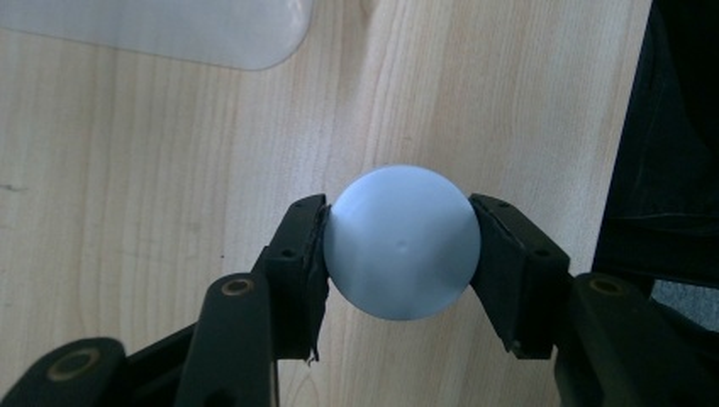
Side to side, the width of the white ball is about 35mm.
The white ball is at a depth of 80mm.
